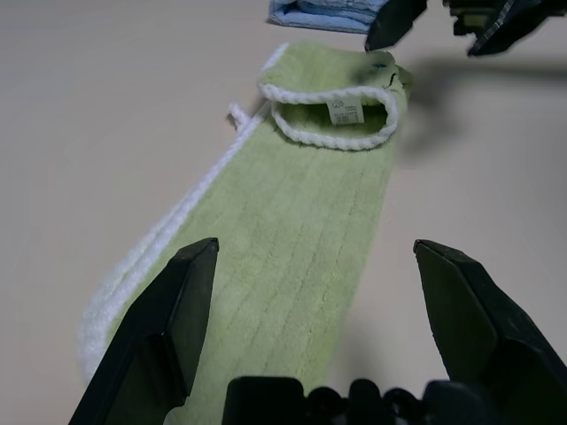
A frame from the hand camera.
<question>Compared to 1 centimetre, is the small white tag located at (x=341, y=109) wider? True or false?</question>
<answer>true</answer>
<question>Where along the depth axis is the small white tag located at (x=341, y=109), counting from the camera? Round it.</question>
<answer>I'd say 28 centimetres.</answer>
